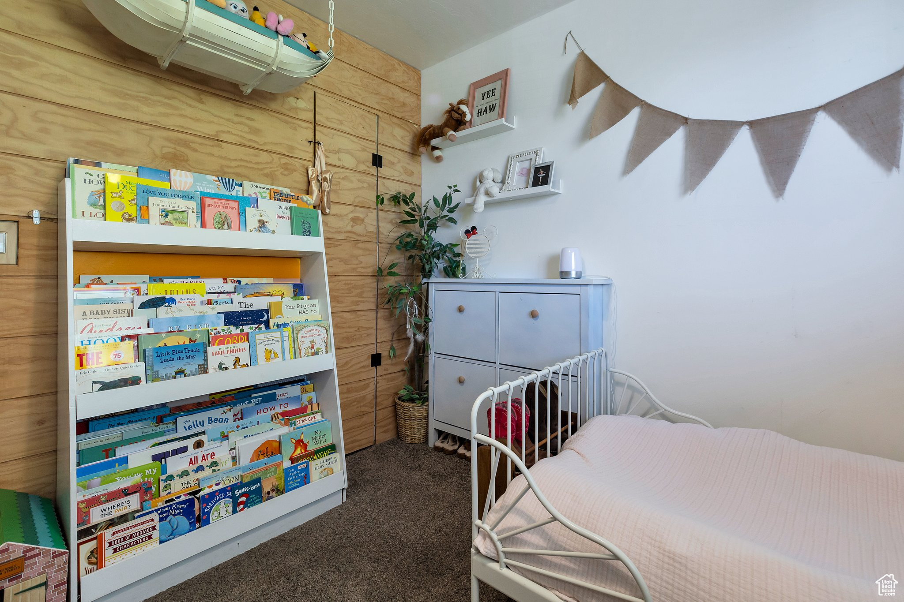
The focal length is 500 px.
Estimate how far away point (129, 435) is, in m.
1.944
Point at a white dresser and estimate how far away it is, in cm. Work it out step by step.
Pixel: (504, 336)
Edge pixels: (430, 374), (611, 282)
Size in pixels = sqrt((611 - 430)**2 + (374 - 282)**2) = 203 px
True size ~ 107.3 cm
Depth = focal length * true size / size in pixels = 500 * 107.3 / 203 = 264.3 cm
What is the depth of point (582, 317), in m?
2.336
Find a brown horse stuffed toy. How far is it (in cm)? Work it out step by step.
Pixel: (444, 128)
Edge pixels: (420, 151), (466, 99)
Size in pixels = sqrt((466 - 420)**2 + (151 - 99)**2) = 69 px
True size ~ 42.3 cm
Depth = focal length * true size / size in pixels = 500 * 42.3 / 69 = 306.5 cm
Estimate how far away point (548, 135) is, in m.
2.721
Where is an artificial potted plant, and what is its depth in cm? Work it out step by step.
Pixel: (415, 298)
Edge pixels: (409, 442), (413, 193)
Size in pixels = sqrt((413 - 409)**2 + (442 - 193)**2) = 249 px
True size ~ 155.7 cm
Depth = focal length * true size / size in pixels = 500 * 155.7 / 249 = 312.7 cm
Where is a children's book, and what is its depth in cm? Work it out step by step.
Pixel: (166, 450)
Edge pixels: (128, 460), (206, 439)
Size in pixels = sqrt((206 - 128)**2 + (460 - 439)**2) = 81 px
True size ~ 30.9 cm
Depth = focal length * true size / size in pixels = 500 * 30.9 / 81 = 190.7 cm
